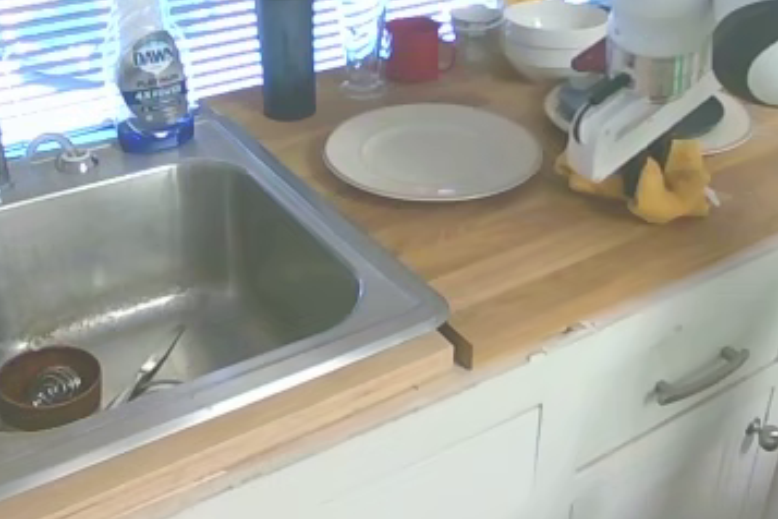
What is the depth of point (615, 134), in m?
0.801
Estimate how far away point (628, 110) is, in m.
0.787
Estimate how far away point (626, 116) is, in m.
0.790
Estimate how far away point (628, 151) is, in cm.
82.6
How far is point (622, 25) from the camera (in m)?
0.755
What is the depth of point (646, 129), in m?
0.825
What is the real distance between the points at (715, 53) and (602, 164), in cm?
17.8
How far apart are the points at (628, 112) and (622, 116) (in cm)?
0.8
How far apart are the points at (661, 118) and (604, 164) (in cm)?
7.7
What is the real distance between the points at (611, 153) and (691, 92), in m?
0.111
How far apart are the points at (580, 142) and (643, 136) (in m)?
0.076
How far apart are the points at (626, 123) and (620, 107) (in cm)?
2.6
